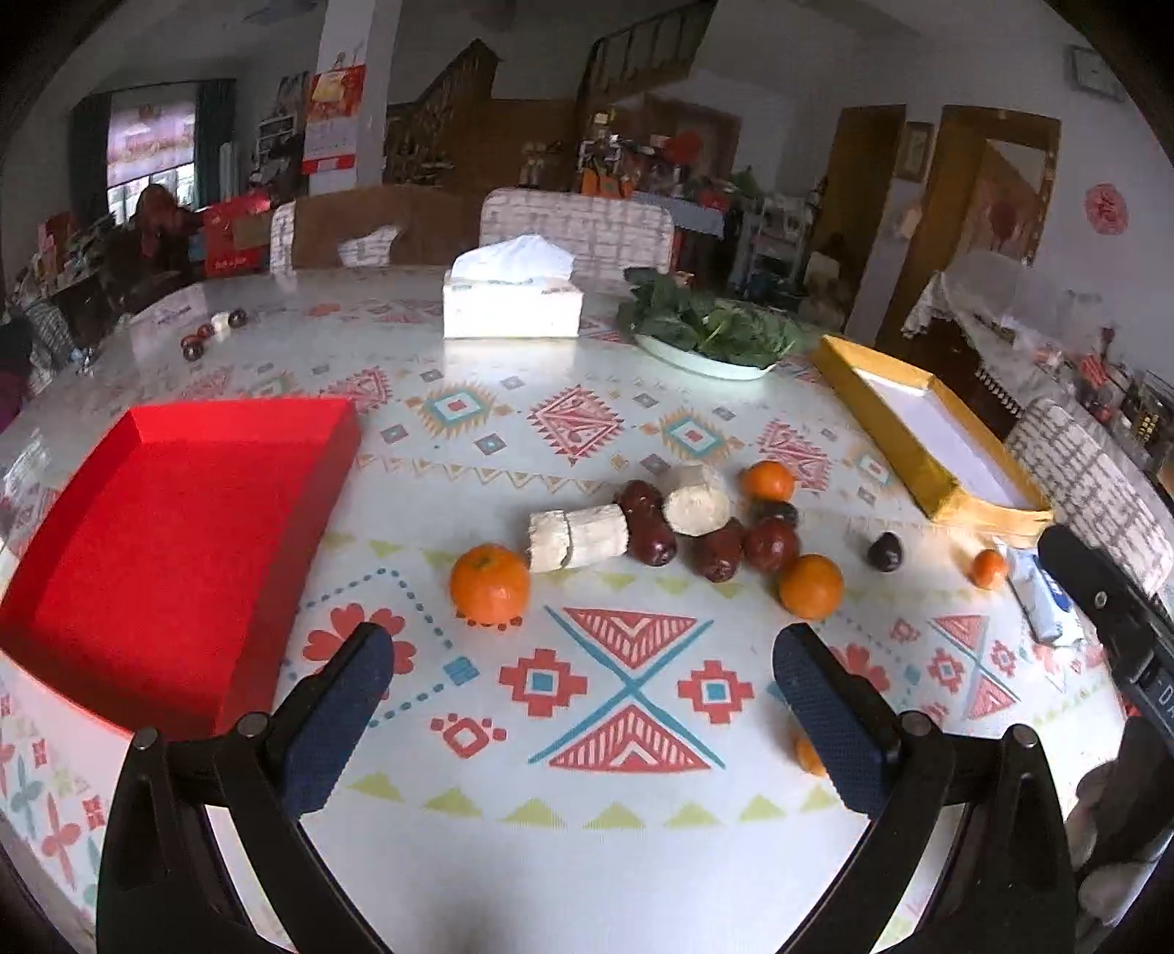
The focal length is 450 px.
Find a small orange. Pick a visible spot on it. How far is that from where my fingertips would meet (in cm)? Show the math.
Where the fingertips would meet: at (583, 612), depth ≈ 13.1 cm
Small orange: at (491, 577), depth ≈ 18.8 cm
Ahead = object depth - fingertip depth = 18.8 - 13.1 = 5.7 cm
Right of the fingertips ≈ -4.0 cm
Down from the fingertips ≈ 0.1 cm
Total distance = √(ahead² + right² + down²) = √(5.7² + (-4.0)² + 0.1²) = 7.0 cm
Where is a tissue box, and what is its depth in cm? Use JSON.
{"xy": [540, 306], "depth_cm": 41.8}
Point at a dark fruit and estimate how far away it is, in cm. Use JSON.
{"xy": [772, 548], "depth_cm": 22.2}
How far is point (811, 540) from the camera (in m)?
0.275
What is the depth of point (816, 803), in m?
0.146
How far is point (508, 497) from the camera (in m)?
0.267
